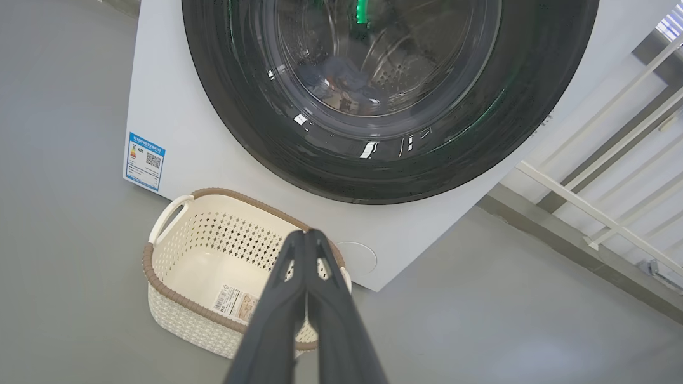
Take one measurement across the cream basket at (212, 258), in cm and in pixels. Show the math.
Real size: about 22.7 cm
Endpoints: (169, 331), (249, 197)
Size in the image = sqrt((249 - 169)^2 + (331 - 197)^2) = 156 px
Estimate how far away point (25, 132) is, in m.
0.575
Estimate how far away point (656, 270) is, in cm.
153.2
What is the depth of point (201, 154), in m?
0.522
